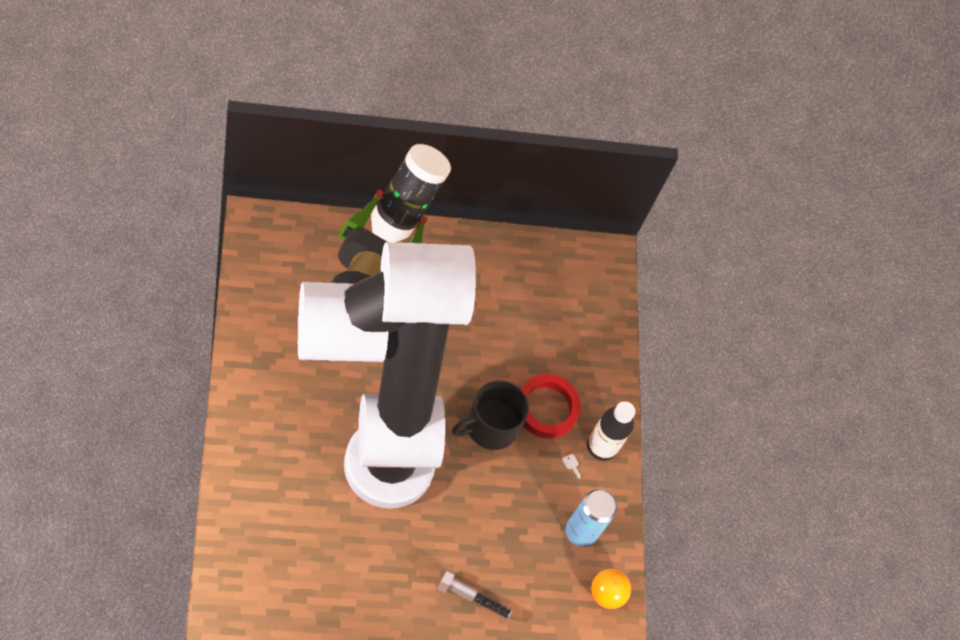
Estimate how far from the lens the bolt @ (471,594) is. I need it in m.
Approximately 2.56 m

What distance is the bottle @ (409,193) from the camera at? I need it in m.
Approximately 2.55 m

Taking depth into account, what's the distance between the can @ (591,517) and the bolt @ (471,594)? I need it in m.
Approximately 0.22 m

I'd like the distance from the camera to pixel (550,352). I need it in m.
Approximately 2.79 m

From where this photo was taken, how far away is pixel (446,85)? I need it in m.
Approximately 4.01 m

